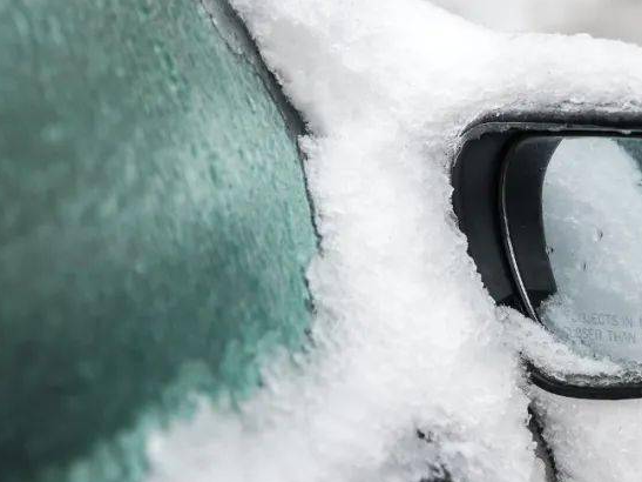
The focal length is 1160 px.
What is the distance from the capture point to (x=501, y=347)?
3.71ft

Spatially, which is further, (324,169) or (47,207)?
(324,169)

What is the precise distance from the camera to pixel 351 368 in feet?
3.24

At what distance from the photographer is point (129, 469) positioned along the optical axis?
802 mm

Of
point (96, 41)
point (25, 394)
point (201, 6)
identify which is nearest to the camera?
point (25, 394)

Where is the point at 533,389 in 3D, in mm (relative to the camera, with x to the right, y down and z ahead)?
(212, 148, 1162)

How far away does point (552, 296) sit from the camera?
3.94 ft

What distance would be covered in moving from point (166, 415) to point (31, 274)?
15cm

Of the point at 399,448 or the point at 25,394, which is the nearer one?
the point at 25,394

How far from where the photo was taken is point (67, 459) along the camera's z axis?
2.53ft

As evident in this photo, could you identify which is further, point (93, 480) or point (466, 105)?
point (466, 105)

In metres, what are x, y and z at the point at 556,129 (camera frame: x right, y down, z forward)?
(0.24, -0.11, 1.15)

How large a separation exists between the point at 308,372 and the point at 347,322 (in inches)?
2.8

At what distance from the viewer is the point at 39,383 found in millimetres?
760

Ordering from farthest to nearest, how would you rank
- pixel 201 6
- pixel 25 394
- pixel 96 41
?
pixel 201 6
pixel 96 41
pixel 25 394

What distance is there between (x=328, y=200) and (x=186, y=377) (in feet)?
0.97

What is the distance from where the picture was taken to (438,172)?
3.78 feet

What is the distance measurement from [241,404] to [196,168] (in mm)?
200

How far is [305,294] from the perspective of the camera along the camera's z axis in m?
1.04

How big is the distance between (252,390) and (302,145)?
307mm

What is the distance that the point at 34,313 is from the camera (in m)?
0.77

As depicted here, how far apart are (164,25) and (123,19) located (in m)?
0.07

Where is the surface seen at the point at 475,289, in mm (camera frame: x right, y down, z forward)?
(151, 47, 1129)
